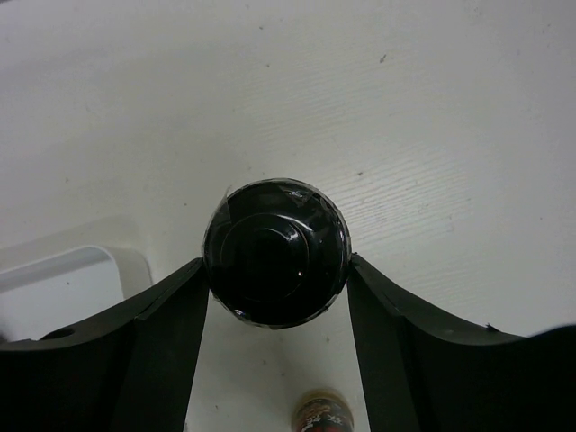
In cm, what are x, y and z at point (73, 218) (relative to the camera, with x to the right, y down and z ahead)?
(-16.0, -0.1, 26.0)

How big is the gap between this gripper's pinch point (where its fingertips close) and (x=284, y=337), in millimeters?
112

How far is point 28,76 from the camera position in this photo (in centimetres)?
27.7

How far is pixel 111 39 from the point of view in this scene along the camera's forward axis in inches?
10.97

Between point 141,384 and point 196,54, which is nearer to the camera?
point 141,384

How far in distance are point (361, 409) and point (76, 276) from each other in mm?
218

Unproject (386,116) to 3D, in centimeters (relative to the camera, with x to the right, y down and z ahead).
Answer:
(7.1, -7.6, 26.0)

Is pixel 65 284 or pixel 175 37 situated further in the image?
pixel 175 37

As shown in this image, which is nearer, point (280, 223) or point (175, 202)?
point (280, 223)

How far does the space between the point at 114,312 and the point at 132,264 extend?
0.153m

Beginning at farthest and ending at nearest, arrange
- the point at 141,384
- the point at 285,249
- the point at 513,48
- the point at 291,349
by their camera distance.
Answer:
the point at 513,48
the point at 291,349
the point at 285,249
the point at 141,384

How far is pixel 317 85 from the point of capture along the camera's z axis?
10.47 inches

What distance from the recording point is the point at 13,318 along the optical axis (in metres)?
0.249

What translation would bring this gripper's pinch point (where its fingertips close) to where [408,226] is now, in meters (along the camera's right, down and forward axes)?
(0.088, -0.014, 0.099)

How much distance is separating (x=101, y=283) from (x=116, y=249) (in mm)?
39

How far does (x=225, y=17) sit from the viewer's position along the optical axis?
27.7 cm

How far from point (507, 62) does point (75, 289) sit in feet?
1.173

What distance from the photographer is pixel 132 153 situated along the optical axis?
0.265 metres

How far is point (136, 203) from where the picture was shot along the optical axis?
259 mm

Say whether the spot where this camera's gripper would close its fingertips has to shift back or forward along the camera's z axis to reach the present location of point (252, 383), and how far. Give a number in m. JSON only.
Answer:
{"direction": "forward", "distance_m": 0.090}

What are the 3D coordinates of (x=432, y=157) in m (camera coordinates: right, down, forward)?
(0.103, -0.044, 0.254)

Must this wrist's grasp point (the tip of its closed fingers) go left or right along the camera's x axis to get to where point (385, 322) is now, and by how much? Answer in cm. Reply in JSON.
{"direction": "right", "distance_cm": 2.9}

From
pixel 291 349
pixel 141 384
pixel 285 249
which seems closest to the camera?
pixel 141 384

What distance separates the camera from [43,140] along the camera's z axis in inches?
10.60

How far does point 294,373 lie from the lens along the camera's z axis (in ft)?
0.783

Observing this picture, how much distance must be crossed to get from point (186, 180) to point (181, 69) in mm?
88

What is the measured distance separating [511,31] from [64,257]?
0.360 metres
